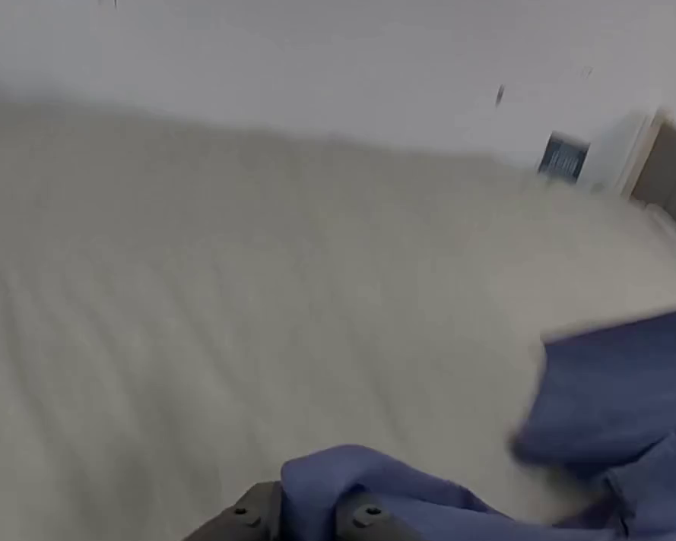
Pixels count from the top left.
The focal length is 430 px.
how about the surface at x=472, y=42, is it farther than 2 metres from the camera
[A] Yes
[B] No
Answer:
[B]
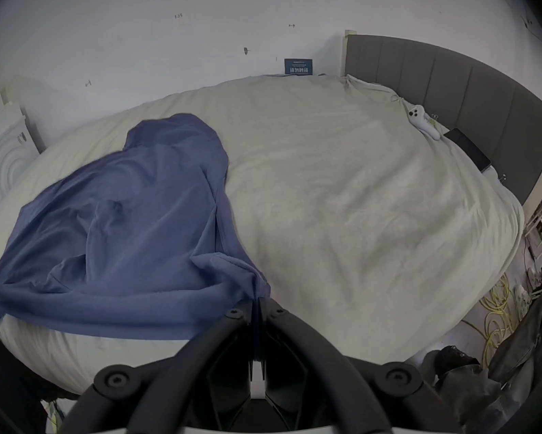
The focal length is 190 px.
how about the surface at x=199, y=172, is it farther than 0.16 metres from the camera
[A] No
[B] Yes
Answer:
[B]
